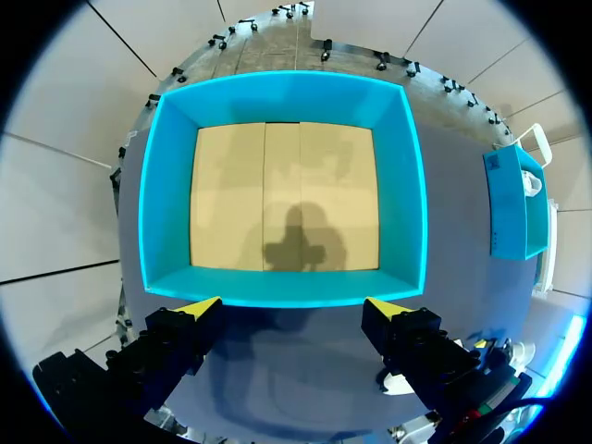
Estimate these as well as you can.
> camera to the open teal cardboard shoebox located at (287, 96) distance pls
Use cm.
26.0 centimeters.
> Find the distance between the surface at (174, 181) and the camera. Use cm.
Looks like 28.0 centimeters.
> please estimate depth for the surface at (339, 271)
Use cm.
The depth is 33.9 centimeters.
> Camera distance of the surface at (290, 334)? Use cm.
The surface at (290, 334) sits about 34.3 centimeters away.
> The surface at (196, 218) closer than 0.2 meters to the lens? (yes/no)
No.
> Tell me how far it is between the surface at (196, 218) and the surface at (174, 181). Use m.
roughly 0.087 meters
